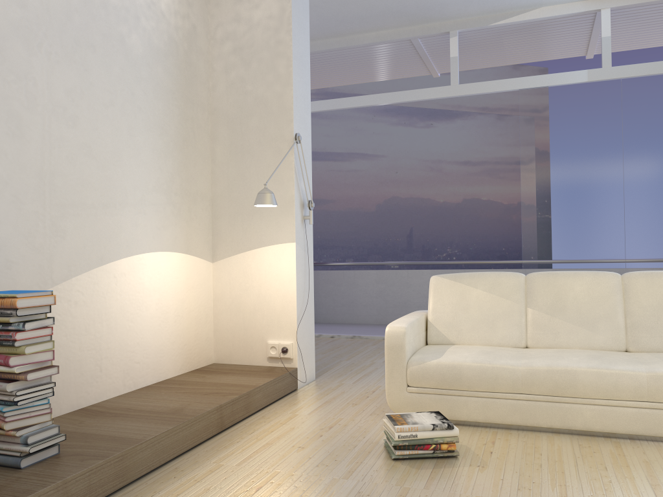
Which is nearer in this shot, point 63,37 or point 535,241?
point 63,37

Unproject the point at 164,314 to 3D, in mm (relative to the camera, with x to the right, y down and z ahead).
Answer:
(-1136, 451, 3899)

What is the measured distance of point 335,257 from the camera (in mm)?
11139

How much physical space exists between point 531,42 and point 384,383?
4.73 meters

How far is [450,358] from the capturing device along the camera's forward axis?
132 inches

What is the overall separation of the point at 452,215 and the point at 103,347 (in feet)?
31.6

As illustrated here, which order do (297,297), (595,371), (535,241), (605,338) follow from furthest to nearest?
(535,241) → (297,297) → (605,338) → (595,371)

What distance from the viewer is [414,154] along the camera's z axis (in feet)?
38.6

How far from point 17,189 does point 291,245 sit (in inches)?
75.7

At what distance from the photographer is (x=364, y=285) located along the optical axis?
7915 millimetres

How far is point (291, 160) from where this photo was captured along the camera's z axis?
4260 millimetres

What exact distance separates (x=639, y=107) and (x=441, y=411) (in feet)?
13.9

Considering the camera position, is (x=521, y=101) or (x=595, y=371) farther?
(x=521, y=101)

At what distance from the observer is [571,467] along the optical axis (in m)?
2.62

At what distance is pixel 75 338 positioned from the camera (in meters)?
3.15

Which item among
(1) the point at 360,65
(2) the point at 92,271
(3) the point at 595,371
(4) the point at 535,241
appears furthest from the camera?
(1) the point at 360,65

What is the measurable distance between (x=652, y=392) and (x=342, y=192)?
8.60 metres

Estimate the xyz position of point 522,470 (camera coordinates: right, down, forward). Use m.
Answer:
(0.87, 1.00, 2.60)

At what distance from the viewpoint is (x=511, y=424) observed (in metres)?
3.19

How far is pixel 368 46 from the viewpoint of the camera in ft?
22.7

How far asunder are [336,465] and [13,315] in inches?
61.1

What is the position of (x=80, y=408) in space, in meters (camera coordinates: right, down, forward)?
(-1.39, 0.89, 3.18)

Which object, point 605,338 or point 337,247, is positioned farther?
point 337,247
